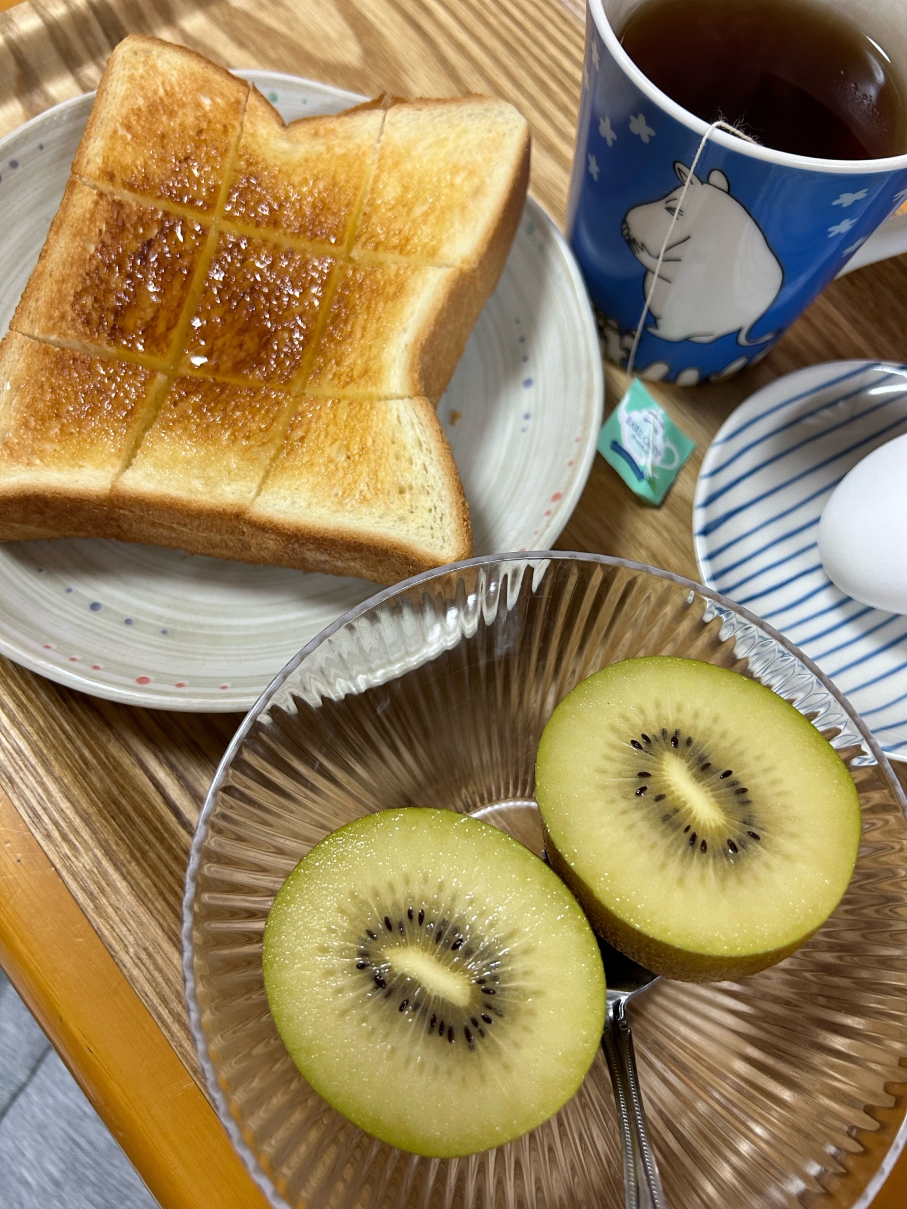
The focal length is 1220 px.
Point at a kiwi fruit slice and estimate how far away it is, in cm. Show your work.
Location: (433, 980)
Edges: (317, 845), (549, 1116)
Size in pixels = √((549 − 317)² + (1116 − 845)²) = 357 px
Physical size ≈ 6.0 cm
Distance = focal length × physical size / size in pixels = 1220 × 6.0 / 357 = 20.5 cm
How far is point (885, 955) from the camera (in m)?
0.222
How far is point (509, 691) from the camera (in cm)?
25.2
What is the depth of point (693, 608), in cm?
23.8
